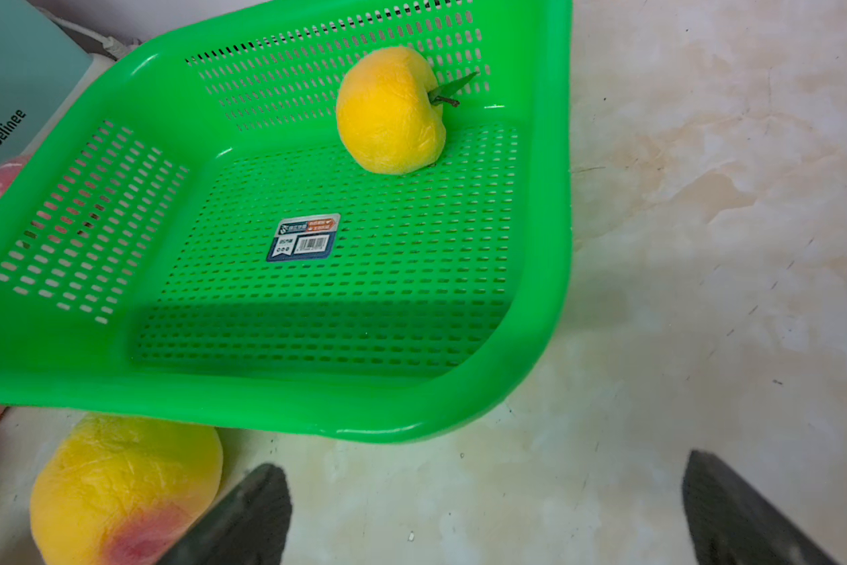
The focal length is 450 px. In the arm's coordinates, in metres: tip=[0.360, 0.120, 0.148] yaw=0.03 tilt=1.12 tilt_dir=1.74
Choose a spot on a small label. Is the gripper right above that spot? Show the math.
Small label: at (305, 234)
Spot straight below the gripper: (578, 542)
Error right in the image ≈ -0.178 m
Error up in the image ≈ 0.179 m
Image right, in the arm's axes = (cos(yaw), sin(yaw)) = (cos(0.03), sin(0.03)) = (1.000, 0.030)
Image up, in the arm's axes = (-sin(yaw), cos(yaw)) = (-0.030, 1.000)
Move = error right × image right + error up × image up = -0.178 × (1.000, 0.030) + 0.179 × (-0.030, 1.000) = (-0.183, 0.174) m
Target = tip + move = (0.360, 0.120) + (-0.183, 0.174) = (0.177, 0.294) m
Distance to move = √((-0.183)² + 0.174²) = 0.253 m
Lined up (within 0.02 m)? 0.253 ≥ 0.02, so no
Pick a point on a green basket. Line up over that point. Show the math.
Green basket: at (112, 299)
Spot straight below the gripper: (578, 542)
Error right in the image ≈ -0.322 m
Error up in the image ≈ 0.144 m
Image right, in the arm's axes = (cos(yaw), sin(yaw)) = (cos(0.03), sin(0.03)) = (1.000, 0.030)
Image up, in the arm's axes = (-sin(yaw), cos(yaw)) = (-0.030, 1.000)
Move = error right × image right + error up × image up = -0.322 × (1.000, 0.030) + 0.144 × (-0.030, 1.000) = (-0.326, 0.134) m
Target = tip + move = (0.360, 0.120) + (-0.326, 0.134) = (0.034, 0.254) m
Distance to move = √((-0.326)² + 0.134²) = 0.352 m
Lined up before the move (within 0.02 m)? 0.352 ≥ 0.02, so no
